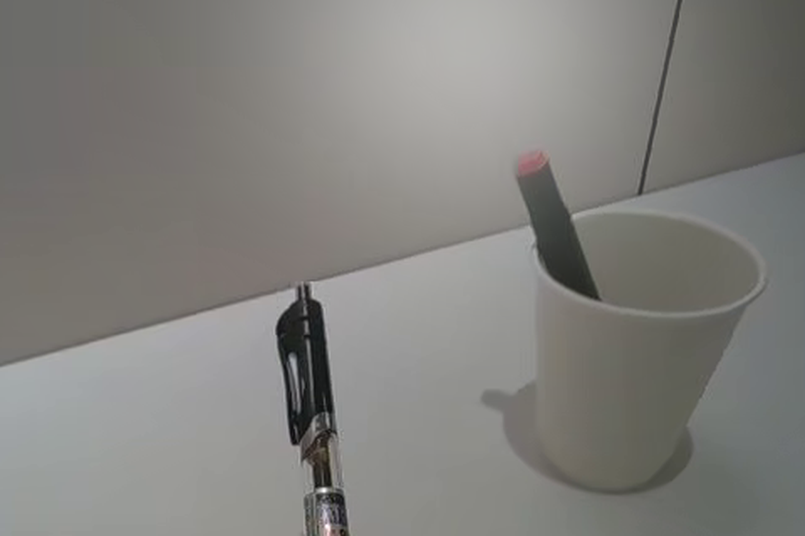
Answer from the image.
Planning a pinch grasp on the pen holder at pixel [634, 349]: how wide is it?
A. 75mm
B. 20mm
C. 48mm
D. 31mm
A. 75mm
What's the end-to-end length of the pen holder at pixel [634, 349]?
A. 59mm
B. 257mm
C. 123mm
C. 123mm
